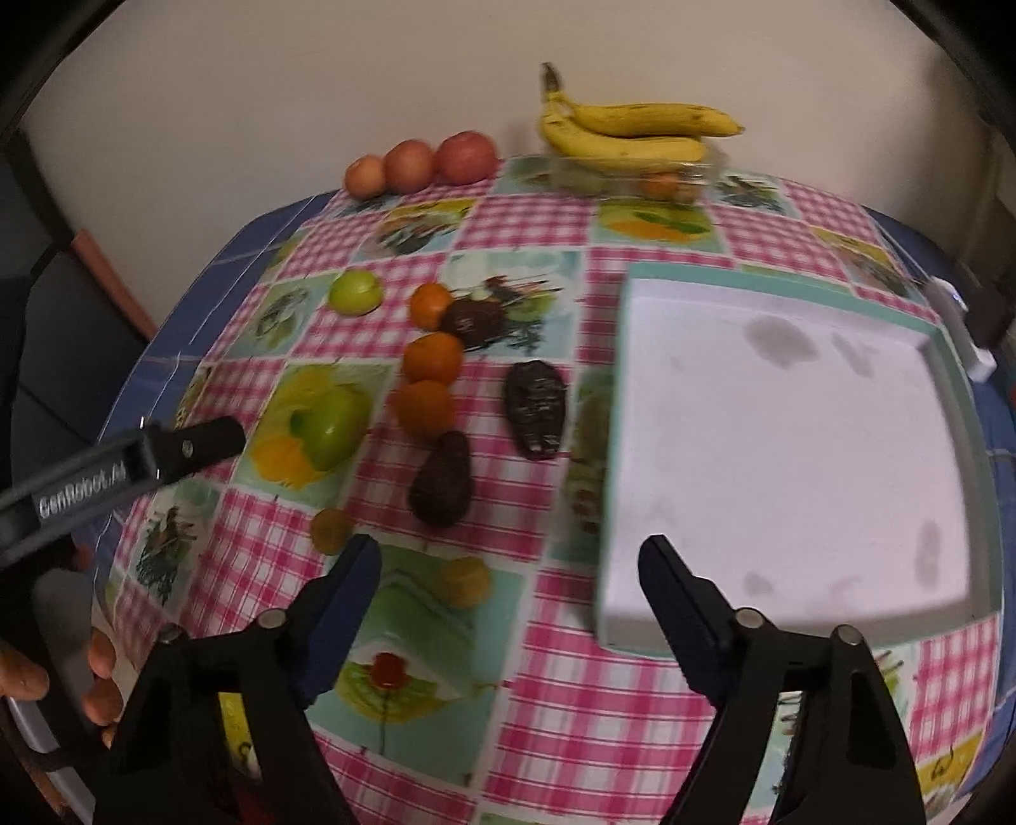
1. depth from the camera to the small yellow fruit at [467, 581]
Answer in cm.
About 16.7 cm.
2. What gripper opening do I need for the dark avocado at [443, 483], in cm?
It measures about 2.9 cm.
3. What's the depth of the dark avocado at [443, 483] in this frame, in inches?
That's 7.2 in.
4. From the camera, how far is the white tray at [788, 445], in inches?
Maybe 7.0 in.
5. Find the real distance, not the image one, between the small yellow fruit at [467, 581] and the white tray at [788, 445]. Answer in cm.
I'd say 18.8 cm.
